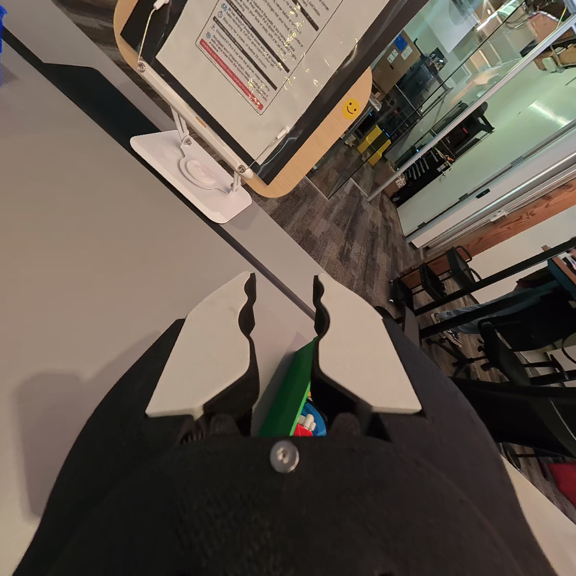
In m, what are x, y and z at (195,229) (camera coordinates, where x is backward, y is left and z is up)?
(-0.447, 0.172, 0.107)

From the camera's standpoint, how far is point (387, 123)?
445.6 centimetres

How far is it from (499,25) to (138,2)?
4.119 m

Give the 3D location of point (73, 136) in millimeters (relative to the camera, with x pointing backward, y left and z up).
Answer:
(-383, 340, 240)

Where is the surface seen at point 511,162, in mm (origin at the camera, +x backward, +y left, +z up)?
(-3096, -2866, 1609)

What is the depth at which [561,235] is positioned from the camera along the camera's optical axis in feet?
12.330

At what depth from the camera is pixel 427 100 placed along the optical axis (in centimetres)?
454.3

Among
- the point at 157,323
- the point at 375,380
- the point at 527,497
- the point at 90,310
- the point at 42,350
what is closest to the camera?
the point at 375,380

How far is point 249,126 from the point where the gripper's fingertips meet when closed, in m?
0.337

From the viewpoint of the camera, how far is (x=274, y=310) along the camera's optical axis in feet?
1.560

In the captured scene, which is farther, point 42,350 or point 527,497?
point 527,497

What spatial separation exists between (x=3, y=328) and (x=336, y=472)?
0.349 m

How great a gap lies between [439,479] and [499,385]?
0.943 metres

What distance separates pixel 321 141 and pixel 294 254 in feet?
0.904

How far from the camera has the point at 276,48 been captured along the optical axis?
1.093 ft

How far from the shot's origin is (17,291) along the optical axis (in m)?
0.258

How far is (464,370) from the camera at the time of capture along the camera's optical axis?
2.470 metres

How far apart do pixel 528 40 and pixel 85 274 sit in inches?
177.08

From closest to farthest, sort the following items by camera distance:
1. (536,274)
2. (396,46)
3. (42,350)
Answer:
1. (42,350)
2. (536,274)
3. (396,46)

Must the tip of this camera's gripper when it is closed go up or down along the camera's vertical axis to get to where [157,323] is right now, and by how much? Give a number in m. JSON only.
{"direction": "down", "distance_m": 0.055}

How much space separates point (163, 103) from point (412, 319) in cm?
219.8

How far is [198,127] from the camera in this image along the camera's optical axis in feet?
1.204

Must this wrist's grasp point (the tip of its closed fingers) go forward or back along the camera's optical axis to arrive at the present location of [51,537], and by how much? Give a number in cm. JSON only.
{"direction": "back", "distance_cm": 10.2}

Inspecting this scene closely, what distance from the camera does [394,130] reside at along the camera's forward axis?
16.030 ft

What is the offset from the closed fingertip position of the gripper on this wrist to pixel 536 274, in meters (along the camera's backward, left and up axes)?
(-1.916, -2.124, 0.105)

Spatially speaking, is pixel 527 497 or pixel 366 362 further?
pixel 527 497

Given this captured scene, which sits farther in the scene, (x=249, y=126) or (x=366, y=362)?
(x=249, y=126)
